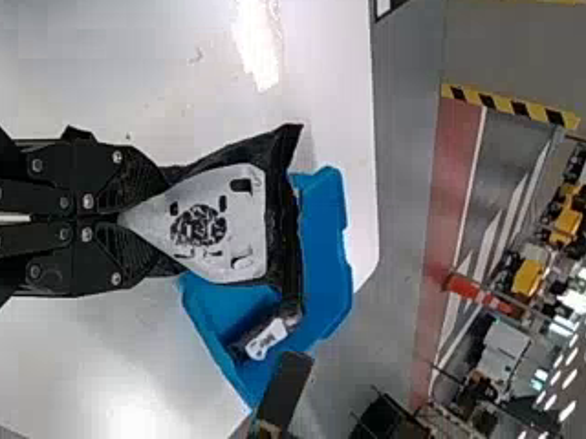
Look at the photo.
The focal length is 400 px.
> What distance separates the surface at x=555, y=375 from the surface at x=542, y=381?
0.7 ft.
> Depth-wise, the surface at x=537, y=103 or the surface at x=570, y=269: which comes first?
The surface at x=537, y=103.
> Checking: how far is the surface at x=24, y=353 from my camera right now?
1.1 ft.
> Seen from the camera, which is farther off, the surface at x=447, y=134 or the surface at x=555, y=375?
The surface at x=555, y=375.
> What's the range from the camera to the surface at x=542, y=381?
22.4 ft.
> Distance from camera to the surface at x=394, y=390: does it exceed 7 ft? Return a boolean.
True
